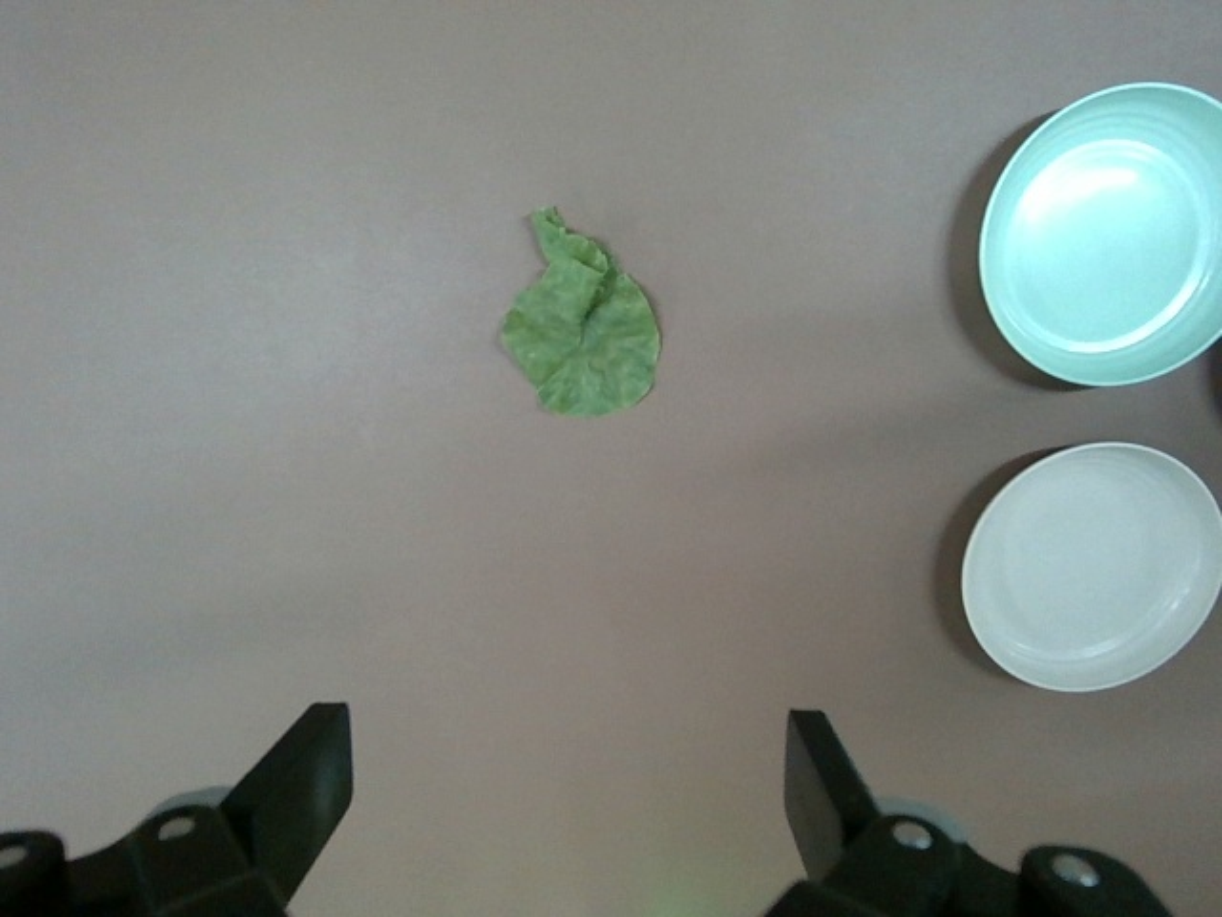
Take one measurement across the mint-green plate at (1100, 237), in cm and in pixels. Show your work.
True size ≈ 19.6 cm
Opposite edges: (1100, 92), (1100, 384)
Size in the image = 384 - 92 = 292 px
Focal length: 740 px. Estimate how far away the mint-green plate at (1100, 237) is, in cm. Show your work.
Depth = focal length * true size / size in the image = 740 * 19.6 / 292 = 49.7 cm
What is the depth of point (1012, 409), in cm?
54.9
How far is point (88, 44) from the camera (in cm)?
49.2
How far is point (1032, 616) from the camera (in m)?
0.58
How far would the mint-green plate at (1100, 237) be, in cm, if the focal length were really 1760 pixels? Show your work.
Depth = focal length * true size / size in the image = 1760 * 19.6 / 292 = 118.1 cm
